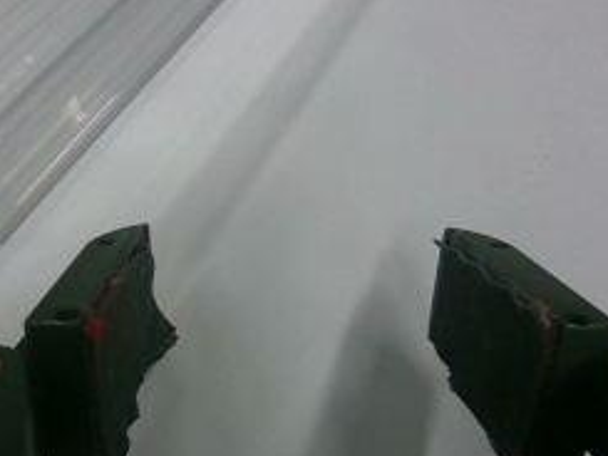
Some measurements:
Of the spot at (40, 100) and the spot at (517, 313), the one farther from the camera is the spot at (40, 100).
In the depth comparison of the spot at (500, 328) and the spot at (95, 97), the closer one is the spot at (500, 328).
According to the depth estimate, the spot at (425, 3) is 176 mm from the camera.
